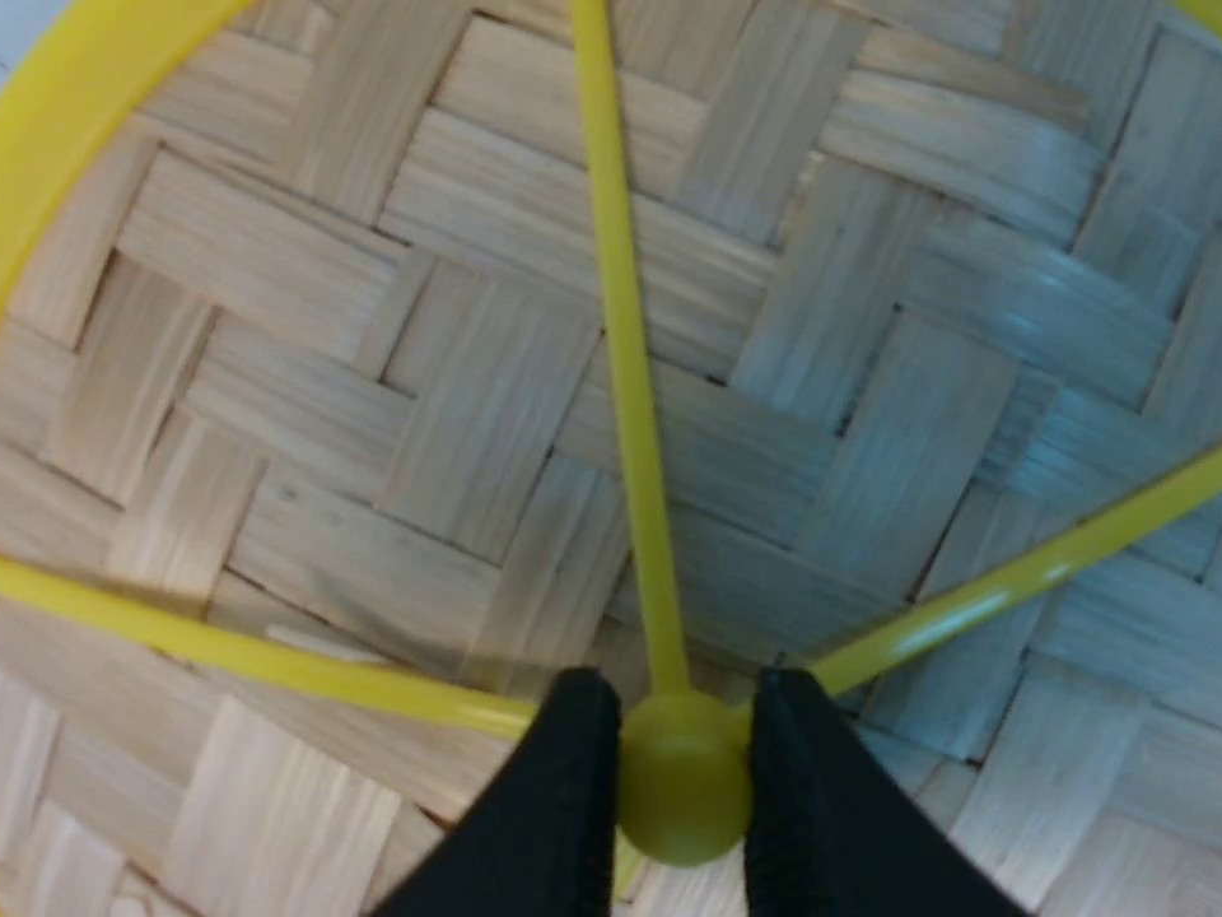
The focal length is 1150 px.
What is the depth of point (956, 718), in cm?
12.9
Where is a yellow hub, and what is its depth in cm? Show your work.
Location: (686, 785)
Edge pixels: (684, 692), (684, 865)
Size in pixels = 865 − 692 = 173 px
Actual size ≈ 1.6 cm
Depth = focal length × actual size / size in pixels = 1150 × 1.6 / 173 = 10.6 cm
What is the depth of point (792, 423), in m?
0.13
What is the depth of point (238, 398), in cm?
14.3
